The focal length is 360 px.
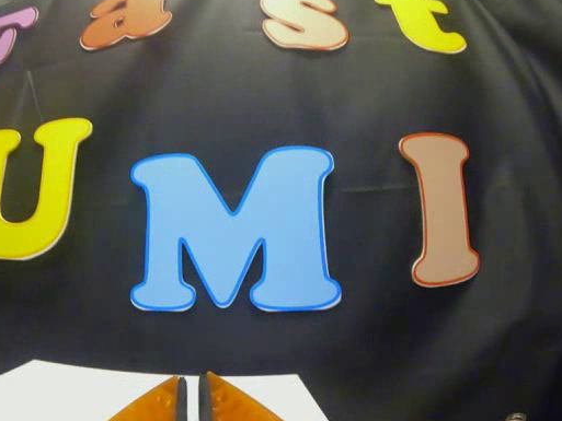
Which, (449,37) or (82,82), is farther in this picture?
(449,37)

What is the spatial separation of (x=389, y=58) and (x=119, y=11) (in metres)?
0.609

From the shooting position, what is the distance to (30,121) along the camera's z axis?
567 mm

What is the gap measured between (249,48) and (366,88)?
0.235 metres

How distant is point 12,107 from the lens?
573mm

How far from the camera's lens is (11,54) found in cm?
61.0

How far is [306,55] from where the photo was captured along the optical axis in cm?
63.0

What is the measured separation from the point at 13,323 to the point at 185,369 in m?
0.329

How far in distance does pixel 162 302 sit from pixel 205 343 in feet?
0.325

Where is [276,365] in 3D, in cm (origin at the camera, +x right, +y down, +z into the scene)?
(0.4, 26.9, 50.1)

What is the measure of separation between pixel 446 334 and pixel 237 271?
1.249ft

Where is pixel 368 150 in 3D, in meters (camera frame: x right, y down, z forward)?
(0.149, -0.114, 0.581)

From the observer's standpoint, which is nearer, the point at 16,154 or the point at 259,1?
the point at 16,154

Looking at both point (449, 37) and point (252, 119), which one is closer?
point (252, 119)

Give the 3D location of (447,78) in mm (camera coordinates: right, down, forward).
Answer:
(362, -310, 639)

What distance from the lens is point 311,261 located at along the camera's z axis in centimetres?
53.3

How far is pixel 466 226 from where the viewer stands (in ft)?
1.849

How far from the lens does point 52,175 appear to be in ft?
1.768

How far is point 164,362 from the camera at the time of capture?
48.7 centimetres

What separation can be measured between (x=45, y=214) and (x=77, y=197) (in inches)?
2.78

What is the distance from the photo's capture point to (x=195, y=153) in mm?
564
